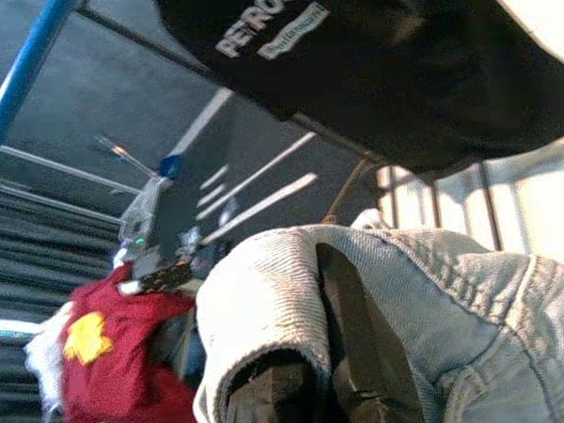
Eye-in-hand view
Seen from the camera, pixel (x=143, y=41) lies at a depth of thirty-one inches.
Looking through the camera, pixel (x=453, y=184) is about thirty-six inches away.
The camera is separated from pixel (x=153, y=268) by fifty-one inches.
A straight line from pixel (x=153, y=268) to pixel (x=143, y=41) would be thirty inches long.
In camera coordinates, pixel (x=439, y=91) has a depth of twenty-four inches.
